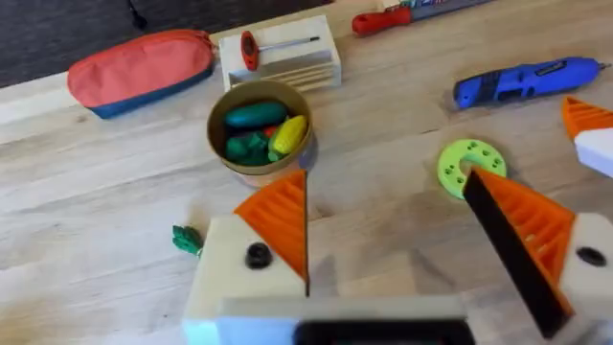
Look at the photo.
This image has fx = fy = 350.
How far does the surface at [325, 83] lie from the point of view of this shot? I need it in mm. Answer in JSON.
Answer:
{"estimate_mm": 604}
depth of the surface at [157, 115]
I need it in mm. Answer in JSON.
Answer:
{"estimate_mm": 635}
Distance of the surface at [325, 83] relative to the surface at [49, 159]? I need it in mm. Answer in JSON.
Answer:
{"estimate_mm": 502}
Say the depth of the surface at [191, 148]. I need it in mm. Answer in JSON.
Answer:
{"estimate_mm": 593}
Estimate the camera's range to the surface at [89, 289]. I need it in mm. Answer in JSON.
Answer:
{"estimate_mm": 492}
